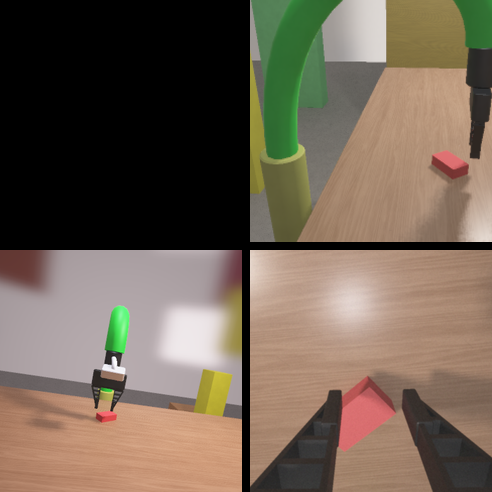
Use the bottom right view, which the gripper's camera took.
* **gripper line to the block, vertical (wrist cam) (mm):** down 31
* **the block side-to-side offset from the jaws (mm):** left 4
* **axial distance tip to the block (mm):** 28
